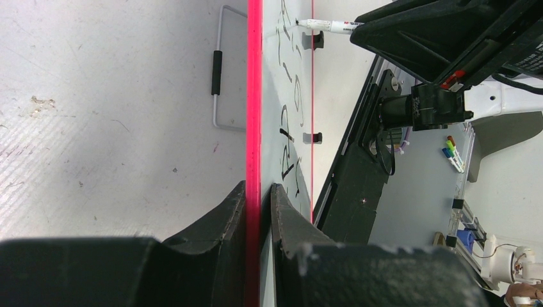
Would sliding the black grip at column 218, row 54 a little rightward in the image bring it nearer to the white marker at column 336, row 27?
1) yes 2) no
1)
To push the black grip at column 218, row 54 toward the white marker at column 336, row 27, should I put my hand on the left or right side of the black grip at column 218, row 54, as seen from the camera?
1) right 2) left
2)
